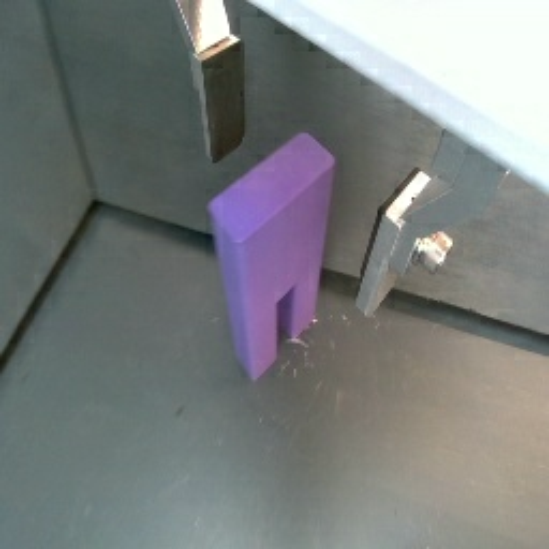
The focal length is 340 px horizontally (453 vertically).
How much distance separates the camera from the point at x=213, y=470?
185mm.
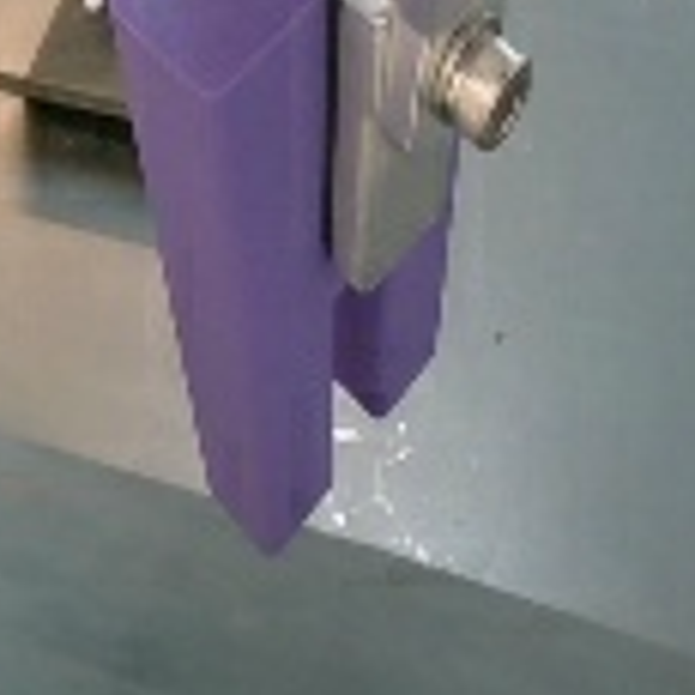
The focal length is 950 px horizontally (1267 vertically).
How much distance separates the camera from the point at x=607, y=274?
433mm.
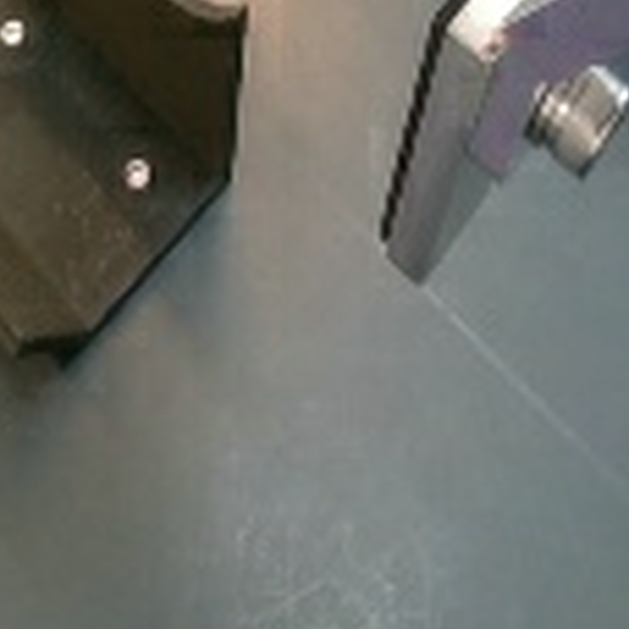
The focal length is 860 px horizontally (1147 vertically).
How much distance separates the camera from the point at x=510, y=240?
352mm.
